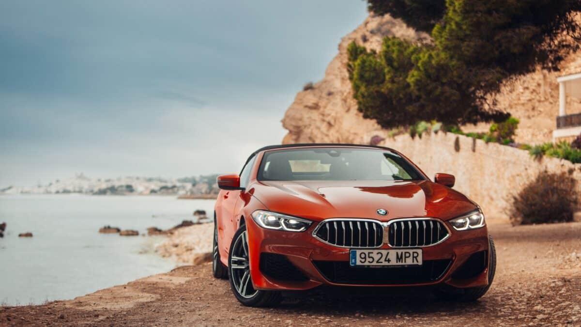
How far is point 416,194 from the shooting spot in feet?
19.3

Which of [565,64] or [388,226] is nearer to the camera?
[388,226]

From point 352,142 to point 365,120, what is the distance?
92.1 inches

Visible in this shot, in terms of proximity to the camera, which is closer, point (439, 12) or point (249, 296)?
point (249, 296)

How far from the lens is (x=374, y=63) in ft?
124

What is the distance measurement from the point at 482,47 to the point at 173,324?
39.1 feet

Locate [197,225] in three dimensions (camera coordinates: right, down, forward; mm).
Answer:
(-6357, 4260, 45281)

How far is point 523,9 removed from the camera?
14.6 metres

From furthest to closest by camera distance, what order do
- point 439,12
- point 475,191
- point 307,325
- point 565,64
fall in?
point 565,64 → point 475,191 → point 439,12 → point 307,325

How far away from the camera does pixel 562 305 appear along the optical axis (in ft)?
19.4

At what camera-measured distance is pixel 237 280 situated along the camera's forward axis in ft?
20.1

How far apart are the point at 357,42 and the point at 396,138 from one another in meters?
32.0

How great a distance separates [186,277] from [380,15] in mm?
13213

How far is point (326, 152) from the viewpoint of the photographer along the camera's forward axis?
7152mm

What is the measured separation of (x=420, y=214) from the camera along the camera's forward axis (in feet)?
17.7

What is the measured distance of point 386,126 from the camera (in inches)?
1435

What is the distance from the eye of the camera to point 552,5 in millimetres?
14484

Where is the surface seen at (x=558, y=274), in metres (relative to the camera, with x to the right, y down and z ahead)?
(3.37, 1.40, 8.34)

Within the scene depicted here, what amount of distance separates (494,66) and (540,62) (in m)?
1.19

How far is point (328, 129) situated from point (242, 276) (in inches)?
2320

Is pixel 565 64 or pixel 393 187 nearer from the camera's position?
pixel 393 187

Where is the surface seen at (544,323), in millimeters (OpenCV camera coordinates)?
(2002, 1257, 5223)

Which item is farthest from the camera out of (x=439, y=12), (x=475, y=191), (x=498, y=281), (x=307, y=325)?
(x=475, y=191)
